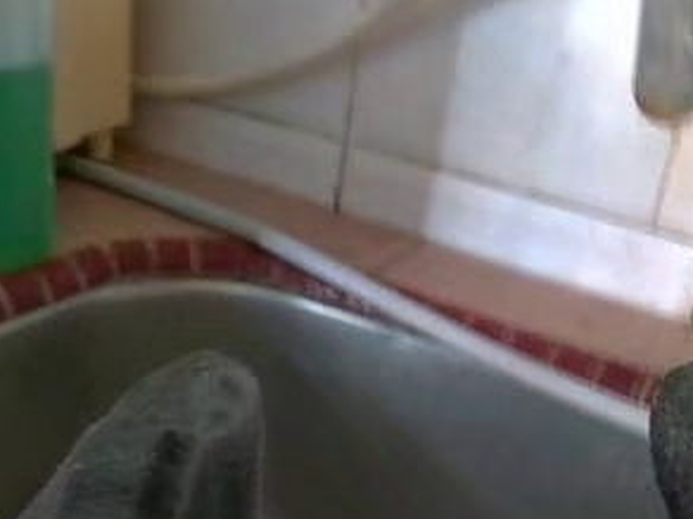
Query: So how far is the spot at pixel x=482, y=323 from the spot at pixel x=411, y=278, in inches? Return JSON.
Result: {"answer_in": 1.9}
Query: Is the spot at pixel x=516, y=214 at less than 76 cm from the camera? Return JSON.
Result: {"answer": true}
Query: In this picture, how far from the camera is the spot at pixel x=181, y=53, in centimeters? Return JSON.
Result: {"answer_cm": 52.6}
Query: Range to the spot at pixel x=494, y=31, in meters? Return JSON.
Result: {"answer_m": 0.436}
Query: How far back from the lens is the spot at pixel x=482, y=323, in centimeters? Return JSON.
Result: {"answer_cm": 39.9}
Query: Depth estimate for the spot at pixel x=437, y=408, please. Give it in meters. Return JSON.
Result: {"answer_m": 0.393}
